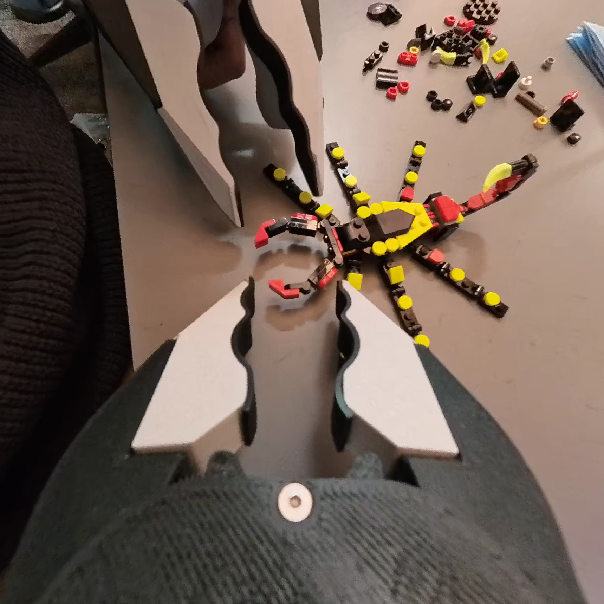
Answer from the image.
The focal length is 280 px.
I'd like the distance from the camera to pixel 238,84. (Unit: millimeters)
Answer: Its depth is about 219 mm.
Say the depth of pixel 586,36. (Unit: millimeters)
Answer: Depth: 247 mm.
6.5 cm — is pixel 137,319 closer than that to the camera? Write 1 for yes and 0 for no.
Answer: 0
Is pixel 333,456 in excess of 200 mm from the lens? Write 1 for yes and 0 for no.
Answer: 0
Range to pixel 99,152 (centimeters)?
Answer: 21.0 cm or so.
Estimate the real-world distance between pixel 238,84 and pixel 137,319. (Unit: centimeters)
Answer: approx 19.1 cm
